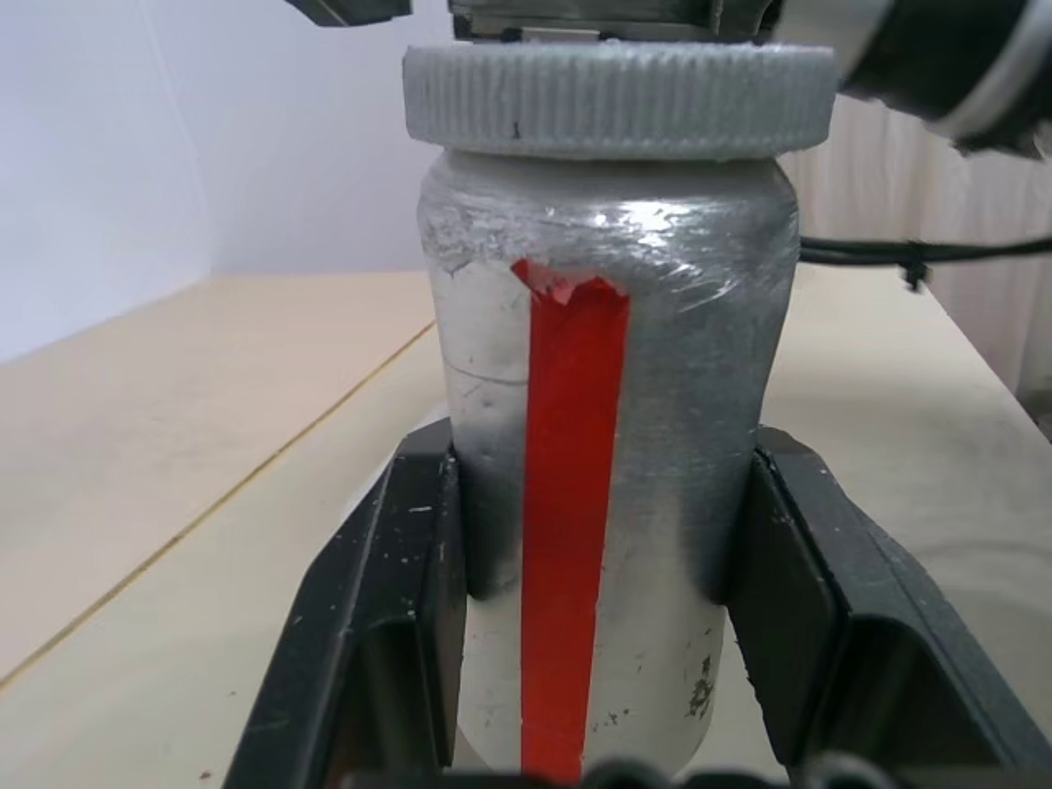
* **length (the ribbed grey lid at (620,97)):** 0.04 m
